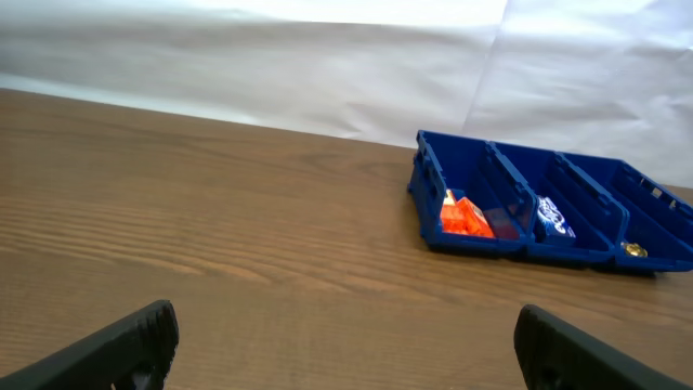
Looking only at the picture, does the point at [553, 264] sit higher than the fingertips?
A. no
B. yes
B.
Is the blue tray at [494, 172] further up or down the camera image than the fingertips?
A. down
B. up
B.
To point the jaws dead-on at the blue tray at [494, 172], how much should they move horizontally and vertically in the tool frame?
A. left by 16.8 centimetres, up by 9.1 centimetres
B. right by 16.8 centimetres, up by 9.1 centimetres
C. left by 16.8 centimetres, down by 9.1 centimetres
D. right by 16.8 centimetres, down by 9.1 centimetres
D.
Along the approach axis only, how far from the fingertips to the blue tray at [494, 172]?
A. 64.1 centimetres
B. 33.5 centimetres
B.
